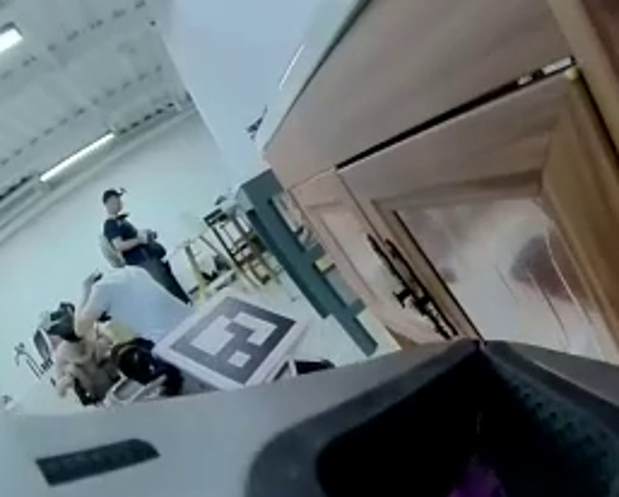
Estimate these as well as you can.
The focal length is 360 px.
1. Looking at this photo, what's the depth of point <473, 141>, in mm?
Roughly 152 mm from the viewpoint.
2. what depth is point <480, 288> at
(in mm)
I'd say 262 mm.
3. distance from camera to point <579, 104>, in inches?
I'd estimate 4 in.
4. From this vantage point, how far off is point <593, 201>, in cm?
I'd say 11 cm.
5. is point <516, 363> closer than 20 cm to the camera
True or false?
True
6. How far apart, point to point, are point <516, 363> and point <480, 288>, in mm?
194 mm or so.
